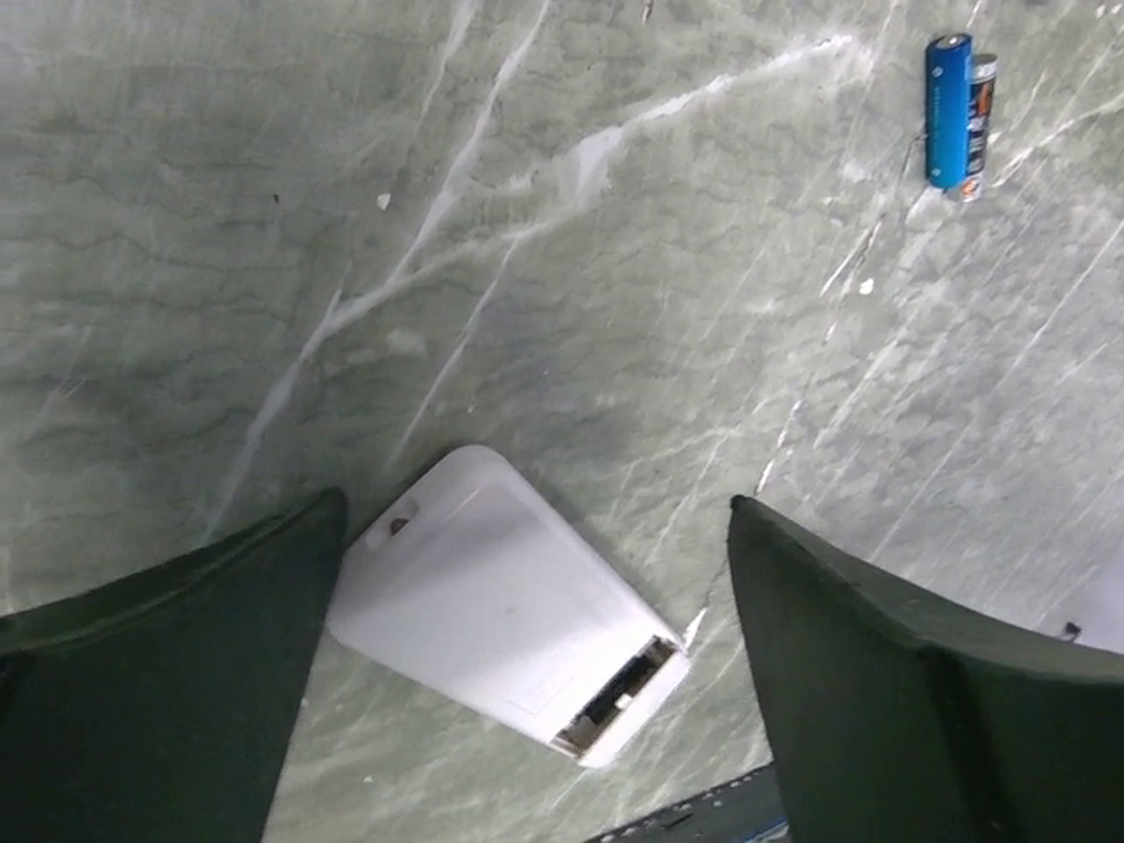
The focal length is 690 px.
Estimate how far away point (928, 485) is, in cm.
32.6
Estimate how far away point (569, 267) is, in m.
0.16
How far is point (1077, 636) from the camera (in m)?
0.69
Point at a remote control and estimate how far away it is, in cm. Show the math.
Location: (492, 598)
Endpoints: (449, 697), (579, 535)
Span in pixels = sqrt((579 - 449)^2 + (697 - 535)^2) = 208 px
Physical span: about 5.3 cm
Depth = focal length * physical span / span in pixels = 690 * 5.3 / 208 = 17.6 cm
